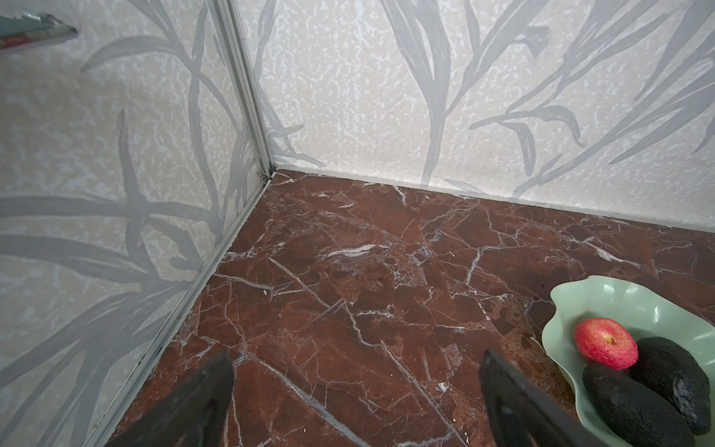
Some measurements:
Projected onto the approach axis, the distance from the fingertips to the small red apple comes to 14 cm.
The dark avocado near (636, 413) is positioned to the gripper's right.
Taken left-right from the claw, the small red apple is located 31 cm to the right.
The gripper's remaining advance to be level with the dark avocado near (636, 413) is 9 cm.
In the camera picture, the jaws need to travel toward the dark avocado near (636, 413) by going down.
